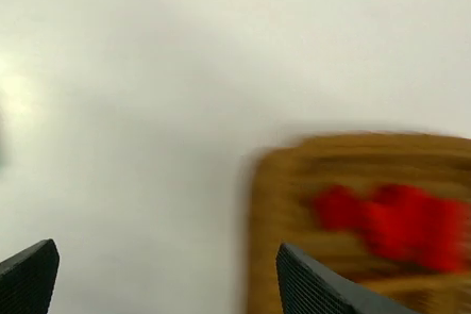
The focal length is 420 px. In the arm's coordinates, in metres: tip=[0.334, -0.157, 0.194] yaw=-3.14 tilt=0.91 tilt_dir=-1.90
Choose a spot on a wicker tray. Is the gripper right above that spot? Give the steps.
Wicker tray: pixel (466, 170)
Where the gripper would land: (85, 213)
Error right in the picture ≈ 0.392 m
Error up in the picture ≈ 0.040 m
Picture right, in the arm's axes = (cos(yaw), sin(yaw)) = (cos(-3.14), sin(-3.14)) = (-1.000, -0.002)
Picture up, in the arm's axes = (-sin(yaw), cos(yaw)) = (0.002, -1.000)
Move = error right × picture right + error up × picture up = 0.392 × (-1.000, -0.002) + 0.040 × (0.002, -1.000) = (-0.392, -0.041) m
New position = tip + move = (0.334, -0.157) + (-0.392, -0.041) = (-0.058, -0.198) m
Length of the move = √((-0.392)² + (-0.041)²) = 0.394 m
Lined up (within 0.02 m)? 0.394 ≥ 0.02, so no
